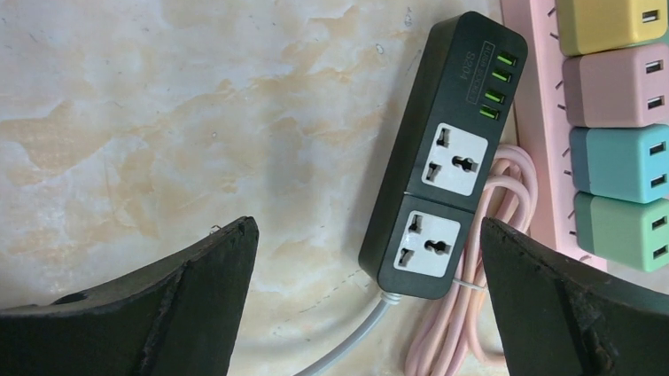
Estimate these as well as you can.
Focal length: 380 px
(1) Gripper tips nearest to the black power strip at (x=475, y=50) or the teal adapter at (x=620, y=156)?
[A] the black power strip
[B] the teal adapter
Solution: [A]
(2) Which direction and how far sideways to align the fingertips with the pink power strip at (x=529, y=14)?
[A] 9 cm to the left
[B] 9 cm to the right
Solution: [B]
(3) In gripper-forward terms, how far away is the pink power strip at (x=529, y=14) from the tips?
[A] 34 cm
[B] 21 cm
[C] 13 cm
Solution: [C]
